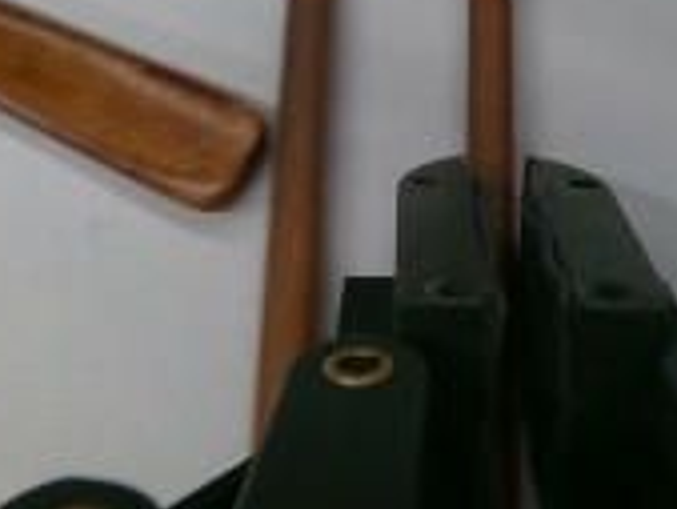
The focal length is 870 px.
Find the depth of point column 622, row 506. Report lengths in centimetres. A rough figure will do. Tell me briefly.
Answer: The distance from the camera to point column 622, row 506 is 8 centimetres.
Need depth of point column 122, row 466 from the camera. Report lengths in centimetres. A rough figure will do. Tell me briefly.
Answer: The range from the camera to point column 122, row 466 is 11 centimetres.
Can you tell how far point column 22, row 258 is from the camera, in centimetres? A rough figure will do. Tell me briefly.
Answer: Measured from the camera, point column 22, row 258 is 12 centimetres away.
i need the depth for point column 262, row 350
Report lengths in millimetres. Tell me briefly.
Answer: Point column 262, row 350 lies at roughly 114 millimetres from the camera.
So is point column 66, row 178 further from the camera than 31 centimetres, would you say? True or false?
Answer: false
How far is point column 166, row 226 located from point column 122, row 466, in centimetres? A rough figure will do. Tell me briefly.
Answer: A string stretched from point column 166, row 226 to point column 122, row 466 would measure 3 centimetres.
